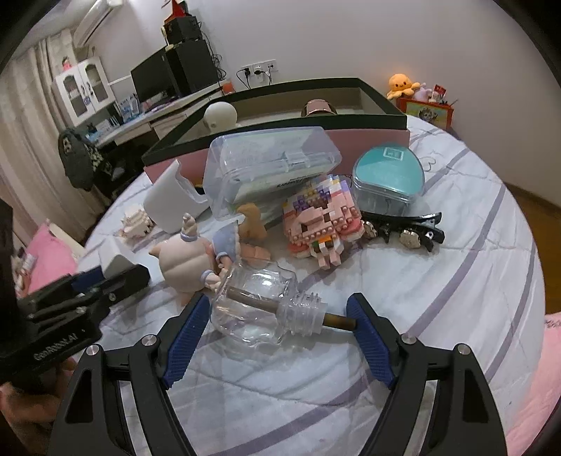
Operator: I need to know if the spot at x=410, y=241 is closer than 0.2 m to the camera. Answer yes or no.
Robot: yes
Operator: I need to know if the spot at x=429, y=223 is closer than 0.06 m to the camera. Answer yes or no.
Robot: no
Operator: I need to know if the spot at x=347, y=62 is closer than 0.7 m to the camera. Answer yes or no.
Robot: no
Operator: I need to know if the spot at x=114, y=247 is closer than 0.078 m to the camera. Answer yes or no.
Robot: no
